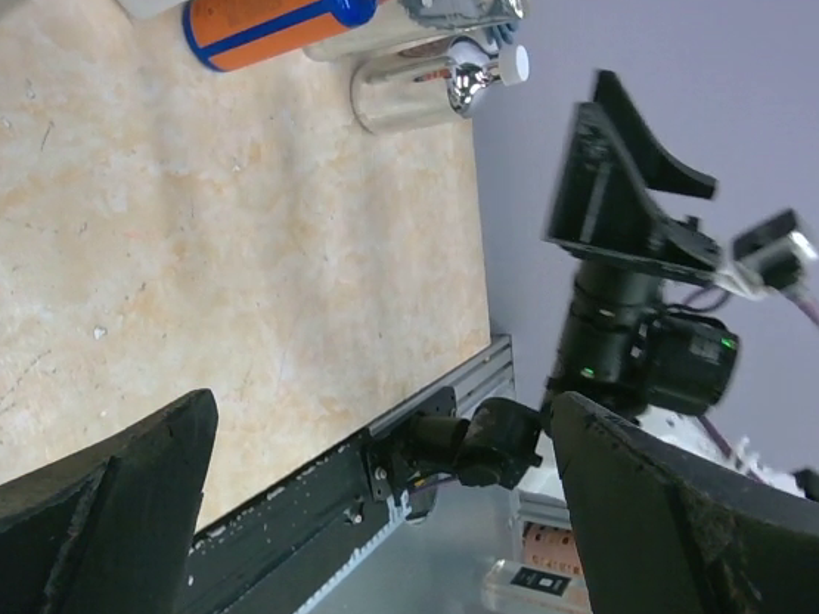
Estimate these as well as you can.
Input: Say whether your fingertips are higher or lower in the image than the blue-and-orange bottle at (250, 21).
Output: Lower.
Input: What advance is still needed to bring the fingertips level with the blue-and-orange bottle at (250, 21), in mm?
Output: 318 mm.
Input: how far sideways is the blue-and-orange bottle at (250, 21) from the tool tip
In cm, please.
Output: Left by 9.0 cm.
